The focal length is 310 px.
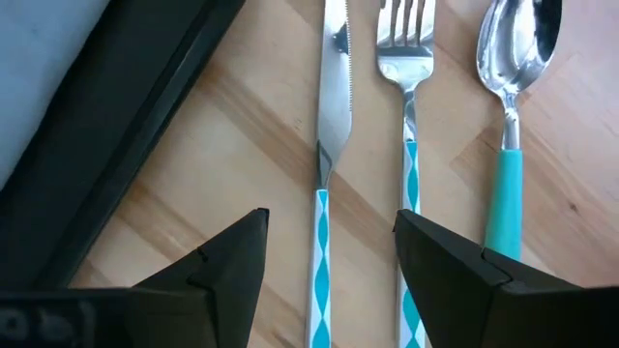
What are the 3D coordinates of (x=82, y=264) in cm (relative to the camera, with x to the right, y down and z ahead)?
(-12.5, 5.0, 17.1)

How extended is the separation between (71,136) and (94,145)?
0.012 metres

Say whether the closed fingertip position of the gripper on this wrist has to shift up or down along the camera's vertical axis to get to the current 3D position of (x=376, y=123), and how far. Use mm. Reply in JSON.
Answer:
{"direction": "up", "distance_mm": 45}

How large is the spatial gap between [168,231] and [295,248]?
70 mm

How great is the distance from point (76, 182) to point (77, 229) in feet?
0.082

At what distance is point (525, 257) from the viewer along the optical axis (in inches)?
6.95

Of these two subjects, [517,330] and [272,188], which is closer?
[517,330]

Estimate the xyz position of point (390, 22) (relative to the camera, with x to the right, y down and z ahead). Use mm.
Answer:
(41, -76, 156)

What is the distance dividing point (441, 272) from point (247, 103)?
0.123 meters

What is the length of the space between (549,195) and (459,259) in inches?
5.70

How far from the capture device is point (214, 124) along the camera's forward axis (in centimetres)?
16.3

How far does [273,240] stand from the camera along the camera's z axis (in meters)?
0.172

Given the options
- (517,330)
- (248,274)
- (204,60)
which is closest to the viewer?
(517,330)

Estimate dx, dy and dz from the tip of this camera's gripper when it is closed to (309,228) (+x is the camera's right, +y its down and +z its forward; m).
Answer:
(-0.010, 0.012, 0.062)

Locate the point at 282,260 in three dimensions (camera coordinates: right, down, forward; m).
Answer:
(-0.014, 0.048, 0.174)

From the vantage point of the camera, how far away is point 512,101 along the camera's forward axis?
0.520ft

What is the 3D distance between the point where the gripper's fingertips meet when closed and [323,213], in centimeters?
6.0

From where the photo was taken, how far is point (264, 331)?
0.180 meters

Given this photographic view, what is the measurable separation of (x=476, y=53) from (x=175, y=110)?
0.154 m

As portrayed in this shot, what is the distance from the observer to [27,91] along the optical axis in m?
0.153

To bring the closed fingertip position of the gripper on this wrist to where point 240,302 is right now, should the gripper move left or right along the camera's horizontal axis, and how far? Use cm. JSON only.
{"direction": "left", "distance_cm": 2.8}

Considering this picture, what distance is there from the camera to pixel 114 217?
0.551ft

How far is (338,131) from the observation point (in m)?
0.164

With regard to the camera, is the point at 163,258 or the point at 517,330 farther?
the point at 163,258

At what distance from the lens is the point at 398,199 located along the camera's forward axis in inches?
6.69

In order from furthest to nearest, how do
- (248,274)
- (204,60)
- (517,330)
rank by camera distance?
(204,60)
(248,274)
(517,330)

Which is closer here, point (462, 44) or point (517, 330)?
point (517, 330)
